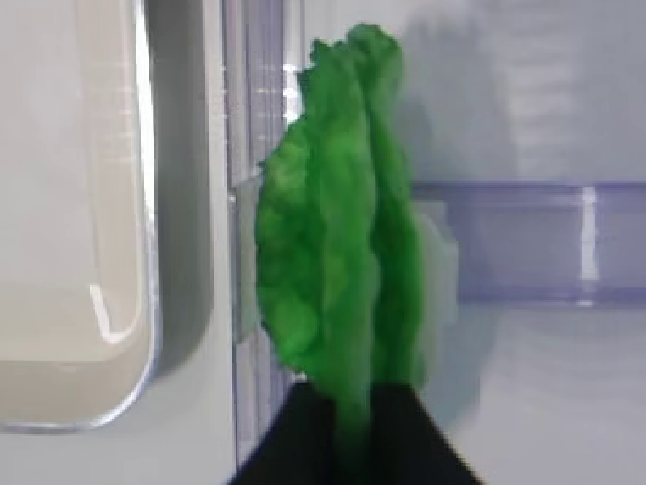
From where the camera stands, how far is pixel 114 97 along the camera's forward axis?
0.754 ft

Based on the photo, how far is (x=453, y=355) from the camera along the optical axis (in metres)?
0.23

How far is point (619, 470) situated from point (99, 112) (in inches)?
7.05

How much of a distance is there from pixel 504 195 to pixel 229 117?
7.7cm

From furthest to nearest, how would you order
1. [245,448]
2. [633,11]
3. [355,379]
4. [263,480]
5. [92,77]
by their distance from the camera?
[245,448]
[92,77]
[633,11]
[355,379]
[263,480]

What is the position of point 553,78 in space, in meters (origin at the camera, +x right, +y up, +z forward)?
(0.060, 0.042, 0.215)

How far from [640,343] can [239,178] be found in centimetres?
12.0

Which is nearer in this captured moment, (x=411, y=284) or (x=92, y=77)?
(x=411, y=284)

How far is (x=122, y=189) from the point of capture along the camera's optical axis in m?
0.23

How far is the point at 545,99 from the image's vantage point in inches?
8.51

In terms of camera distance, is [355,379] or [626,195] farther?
[626,195]

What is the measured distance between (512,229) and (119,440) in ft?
0.44

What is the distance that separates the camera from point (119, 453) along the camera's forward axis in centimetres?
25.6

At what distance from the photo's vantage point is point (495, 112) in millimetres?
218

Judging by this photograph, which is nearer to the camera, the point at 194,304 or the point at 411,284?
the point at 411,284

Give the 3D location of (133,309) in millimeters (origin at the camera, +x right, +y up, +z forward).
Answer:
(-55, -20, 243)

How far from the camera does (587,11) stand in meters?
0.21

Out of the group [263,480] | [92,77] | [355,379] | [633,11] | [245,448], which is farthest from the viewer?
[245,448]

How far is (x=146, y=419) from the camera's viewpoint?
0.828ft

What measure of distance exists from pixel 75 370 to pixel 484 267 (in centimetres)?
12.3

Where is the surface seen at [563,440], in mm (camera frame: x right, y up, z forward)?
(70, -57, 236)

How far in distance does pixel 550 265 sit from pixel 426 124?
51 millimetres

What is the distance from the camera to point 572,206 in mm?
221
